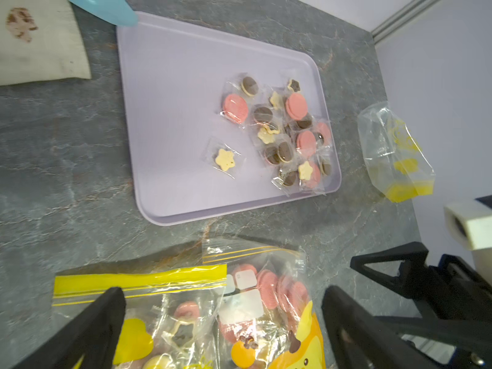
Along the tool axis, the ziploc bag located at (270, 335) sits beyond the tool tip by 8 cm.
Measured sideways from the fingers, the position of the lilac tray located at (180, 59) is 6 cm left.
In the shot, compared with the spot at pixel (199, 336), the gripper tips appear higher.
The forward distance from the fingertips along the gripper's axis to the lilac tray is 29 cm.
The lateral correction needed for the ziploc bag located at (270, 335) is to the right.
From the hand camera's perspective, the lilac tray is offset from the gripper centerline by 10 cm up.
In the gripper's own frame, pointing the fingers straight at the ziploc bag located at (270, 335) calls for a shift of 6 cm right and 18 cm down.
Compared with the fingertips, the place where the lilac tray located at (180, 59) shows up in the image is higher.
